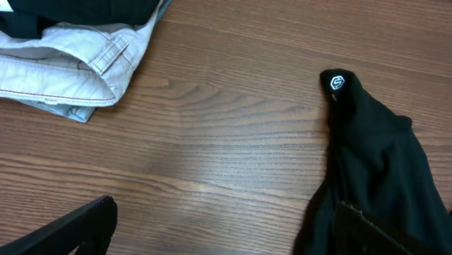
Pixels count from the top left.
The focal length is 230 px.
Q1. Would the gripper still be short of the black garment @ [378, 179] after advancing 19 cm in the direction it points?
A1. Nope.

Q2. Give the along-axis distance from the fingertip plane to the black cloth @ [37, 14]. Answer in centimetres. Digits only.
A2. 14.1

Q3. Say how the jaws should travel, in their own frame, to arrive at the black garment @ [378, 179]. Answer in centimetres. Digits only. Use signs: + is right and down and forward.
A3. +17.3, +9.4, +13.6

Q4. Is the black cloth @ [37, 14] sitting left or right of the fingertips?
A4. left

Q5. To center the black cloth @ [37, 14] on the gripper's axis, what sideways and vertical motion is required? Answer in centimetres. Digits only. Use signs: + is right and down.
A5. -15.8, -7.4

